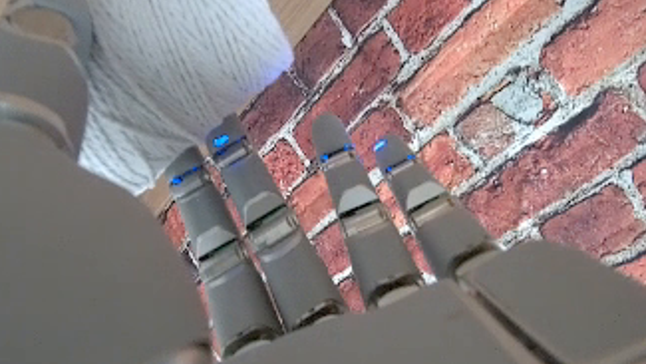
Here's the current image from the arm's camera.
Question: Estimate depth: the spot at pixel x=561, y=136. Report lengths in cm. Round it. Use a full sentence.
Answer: From the viewpoint of this photo, the spot at pixel x=561, y=136 is 47 centimeters away.

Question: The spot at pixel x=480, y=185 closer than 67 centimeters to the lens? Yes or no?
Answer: Yes.

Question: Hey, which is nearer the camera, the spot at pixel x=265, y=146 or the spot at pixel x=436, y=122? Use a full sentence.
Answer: Between the spot at pixel x=265, y=146 and the spot at pixel x=436, y=122, the one that comes first in depth is the spot at pixel x=436, y=122.

